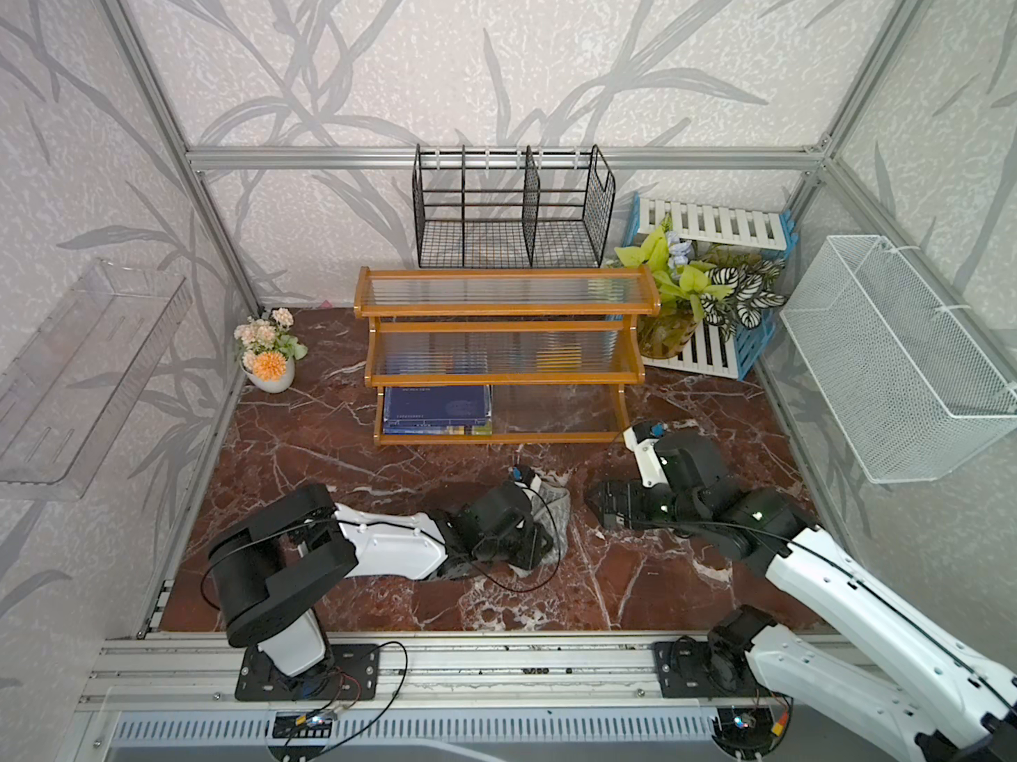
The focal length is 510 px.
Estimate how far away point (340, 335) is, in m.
1.184
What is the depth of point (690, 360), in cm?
111.4
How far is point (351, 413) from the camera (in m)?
1.049
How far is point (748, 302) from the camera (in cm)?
91.3
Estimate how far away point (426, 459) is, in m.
0.978
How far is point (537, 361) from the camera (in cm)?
111.2
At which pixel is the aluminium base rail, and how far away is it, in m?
(626, 666), 0.768 m
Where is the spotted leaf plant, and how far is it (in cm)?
(752, 294), 89.9 cm
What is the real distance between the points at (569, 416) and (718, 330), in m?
0.322
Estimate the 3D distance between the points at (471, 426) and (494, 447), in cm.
6.3
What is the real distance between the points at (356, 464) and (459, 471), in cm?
19.8
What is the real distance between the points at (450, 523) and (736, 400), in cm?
70.5
